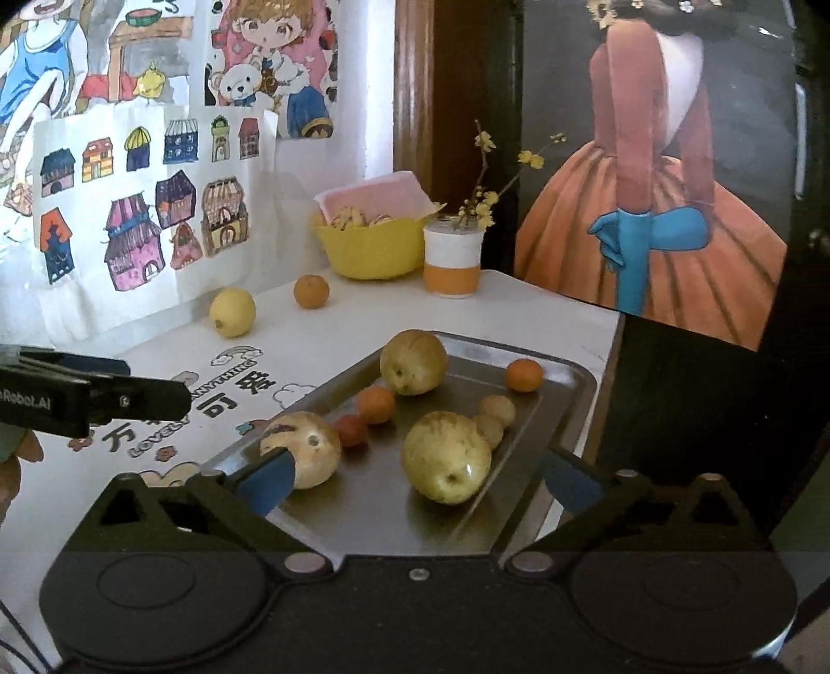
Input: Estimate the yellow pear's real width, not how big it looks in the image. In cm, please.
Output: 5.0
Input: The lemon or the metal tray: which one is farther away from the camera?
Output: lemon
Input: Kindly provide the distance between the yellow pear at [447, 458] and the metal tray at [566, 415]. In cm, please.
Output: 13.5
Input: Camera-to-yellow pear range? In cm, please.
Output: 19.6
